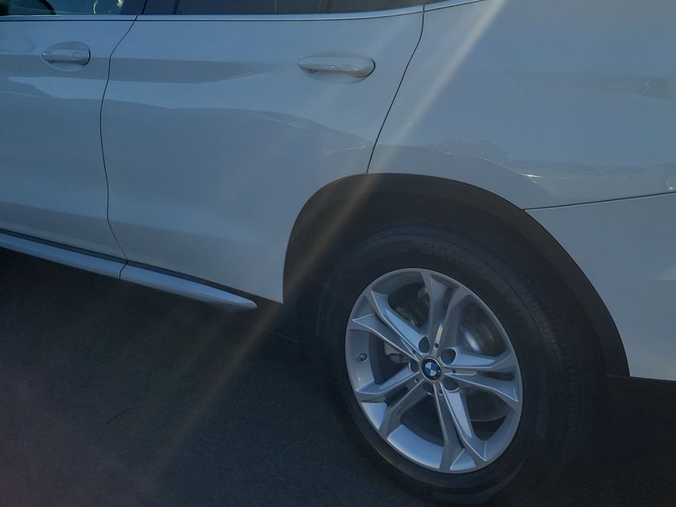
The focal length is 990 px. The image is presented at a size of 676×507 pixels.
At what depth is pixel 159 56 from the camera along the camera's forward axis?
303 cm

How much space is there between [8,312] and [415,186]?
2430 millimetres

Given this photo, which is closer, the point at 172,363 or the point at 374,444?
the point at 374,444

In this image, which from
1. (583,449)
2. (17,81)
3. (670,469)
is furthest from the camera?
(17,81)

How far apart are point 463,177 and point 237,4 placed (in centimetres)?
100

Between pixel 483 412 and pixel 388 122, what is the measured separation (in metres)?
0.86

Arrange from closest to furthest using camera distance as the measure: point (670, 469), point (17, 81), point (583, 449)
point (583, 449)
point (670, 469)
point (17, 81)

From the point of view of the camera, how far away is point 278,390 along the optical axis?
3564mm

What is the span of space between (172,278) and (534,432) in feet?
4.30

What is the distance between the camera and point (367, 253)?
2.65 meters

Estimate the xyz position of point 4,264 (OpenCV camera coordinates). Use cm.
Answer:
(-159, 5, 485)

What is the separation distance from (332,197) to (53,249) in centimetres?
141

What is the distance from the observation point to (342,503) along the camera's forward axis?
2.89 m

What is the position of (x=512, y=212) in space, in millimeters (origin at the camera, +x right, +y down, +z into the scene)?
(413, -98, 2340)

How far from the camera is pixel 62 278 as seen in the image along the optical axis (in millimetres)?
3876

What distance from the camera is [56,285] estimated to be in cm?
457

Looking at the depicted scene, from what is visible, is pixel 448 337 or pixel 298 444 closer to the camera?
pixel 448 337

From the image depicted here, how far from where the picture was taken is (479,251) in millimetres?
2446

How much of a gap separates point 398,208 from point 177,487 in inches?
42.6

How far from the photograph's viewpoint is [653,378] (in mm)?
2262

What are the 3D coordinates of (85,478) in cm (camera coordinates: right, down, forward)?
(-74, 66, 305)

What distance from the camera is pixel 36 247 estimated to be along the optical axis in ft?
12.1

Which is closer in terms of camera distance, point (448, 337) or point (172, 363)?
point (448, 337)
